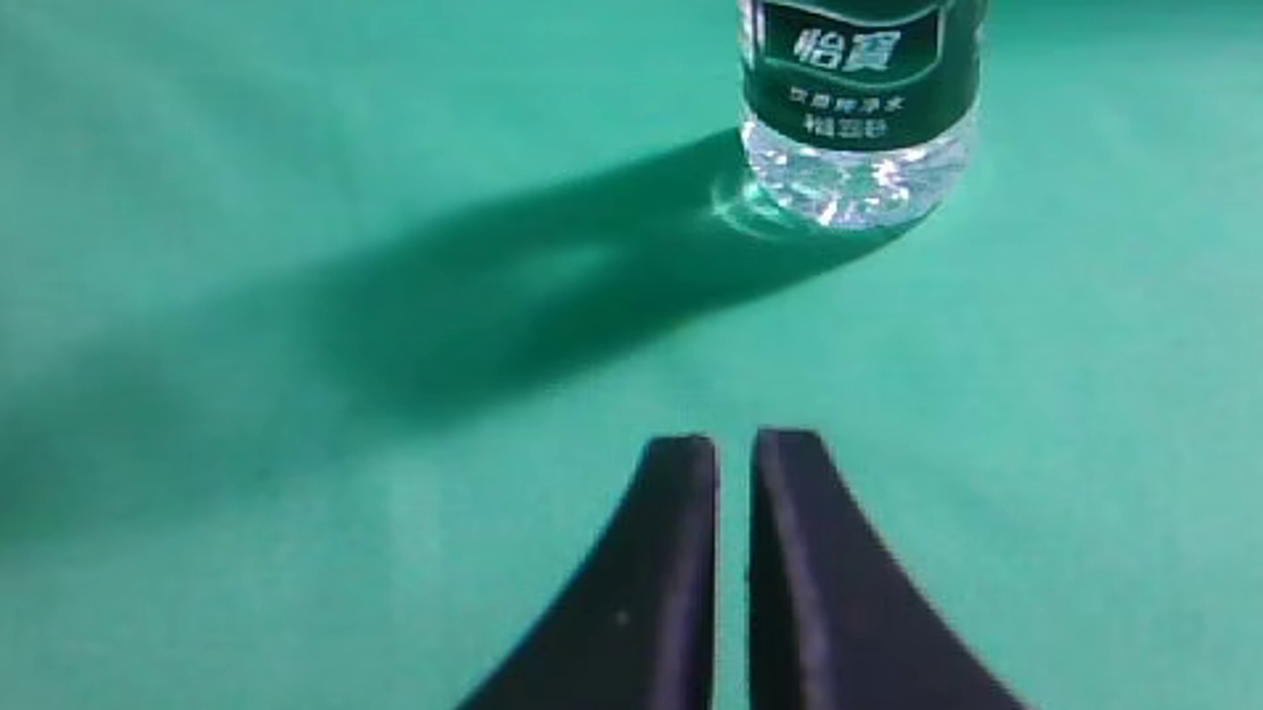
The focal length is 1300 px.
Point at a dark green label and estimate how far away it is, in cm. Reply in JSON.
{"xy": [859, 49], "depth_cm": 28.6}
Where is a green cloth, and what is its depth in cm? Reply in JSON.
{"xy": [305, 260], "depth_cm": 33.6}
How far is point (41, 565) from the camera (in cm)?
27.2
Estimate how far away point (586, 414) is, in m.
0.291
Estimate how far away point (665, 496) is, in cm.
10.2
